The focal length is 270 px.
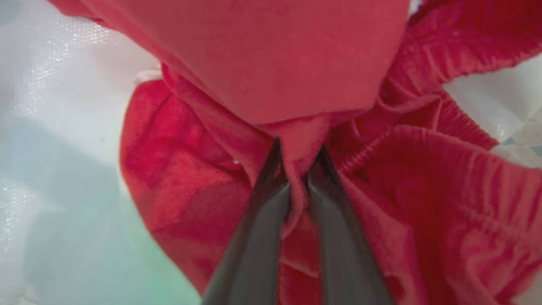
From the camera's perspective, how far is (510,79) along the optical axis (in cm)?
11.0

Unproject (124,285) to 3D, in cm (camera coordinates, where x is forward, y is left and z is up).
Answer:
(12.5, 6.4, -5.8)

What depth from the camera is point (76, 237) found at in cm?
11.9

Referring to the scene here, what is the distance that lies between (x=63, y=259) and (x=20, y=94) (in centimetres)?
6.8

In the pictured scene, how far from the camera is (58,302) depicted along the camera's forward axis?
120 mm

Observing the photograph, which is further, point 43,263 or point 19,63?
point 43,263

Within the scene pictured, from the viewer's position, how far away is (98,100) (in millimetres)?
114

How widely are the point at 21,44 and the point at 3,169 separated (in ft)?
0.148

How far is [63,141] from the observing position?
0.111 meters

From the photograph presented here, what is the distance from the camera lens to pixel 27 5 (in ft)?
0.290

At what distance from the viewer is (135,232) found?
124 mm

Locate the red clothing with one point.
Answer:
[269,21]

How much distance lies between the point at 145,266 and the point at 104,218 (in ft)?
0.089

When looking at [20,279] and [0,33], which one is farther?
[20,279]

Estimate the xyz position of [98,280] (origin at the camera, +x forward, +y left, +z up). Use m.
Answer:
(0.123, 0.074, -0.055)

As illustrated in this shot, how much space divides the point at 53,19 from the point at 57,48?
0.035ft

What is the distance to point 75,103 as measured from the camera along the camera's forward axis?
0.111 m

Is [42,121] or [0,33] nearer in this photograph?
[0,33]
